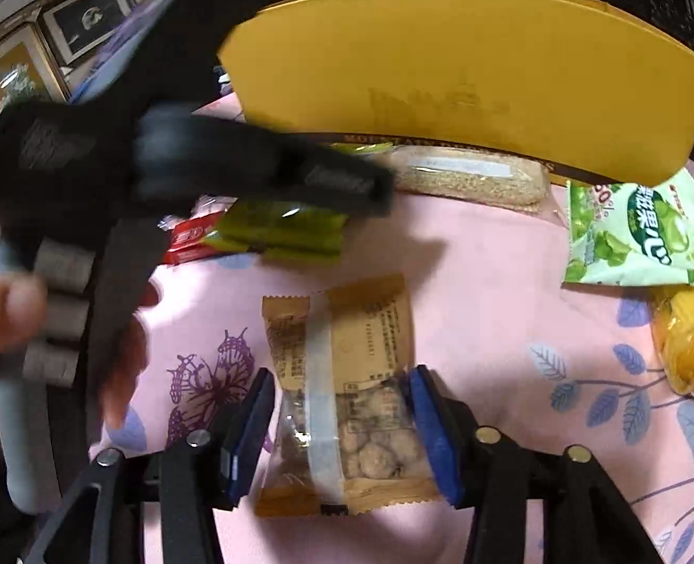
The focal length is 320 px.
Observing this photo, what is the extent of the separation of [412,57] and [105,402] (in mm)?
212

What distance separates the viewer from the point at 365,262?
0.544ft

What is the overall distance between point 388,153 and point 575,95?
4.64 inches

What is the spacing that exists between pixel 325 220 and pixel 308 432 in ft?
0.32

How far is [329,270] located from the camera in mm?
168

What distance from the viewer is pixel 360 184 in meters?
0.10

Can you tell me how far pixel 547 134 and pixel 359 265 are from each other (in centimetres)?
13.6

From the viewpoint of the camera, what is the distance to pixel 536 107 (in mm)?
136

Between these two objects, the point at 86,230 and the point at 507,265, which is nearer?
the point at 86,230

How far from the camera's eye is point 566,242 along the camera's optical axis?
0.481ft

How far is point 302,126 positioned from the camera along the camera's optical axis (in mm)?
221

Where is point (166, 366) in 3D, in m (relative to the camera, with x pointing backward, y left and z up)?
(-0.153, 0.100, -0.046)

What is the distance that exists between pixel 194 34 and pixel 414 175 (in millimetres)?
141

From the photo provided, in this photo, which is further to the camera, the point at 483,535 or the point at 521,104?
the point at 521,104

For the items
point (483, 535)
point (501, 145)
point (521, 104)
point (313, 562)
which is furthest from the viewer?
point (501, 145)

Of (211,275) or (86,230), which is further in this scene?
(211,275)

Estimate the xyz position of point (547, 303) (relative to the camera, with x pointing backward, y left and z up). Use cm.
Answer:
(-13.0, -9.4, -0.9)

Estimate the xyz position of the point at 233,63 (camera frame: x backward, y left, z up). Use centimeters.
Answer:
(-18.8, 8.3, 16.1)

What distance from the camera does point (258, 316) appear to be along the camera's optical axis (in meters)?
0.16

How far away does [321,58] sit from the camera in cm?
16.6

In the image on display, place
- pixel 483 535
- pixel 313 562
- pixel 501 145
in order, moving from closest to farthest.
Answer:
pixel 483 535, pixel 313 562, pixel 501 145

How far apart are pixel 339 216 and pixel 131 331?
0.11 m

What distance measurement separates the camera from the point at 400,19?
127 millimetres
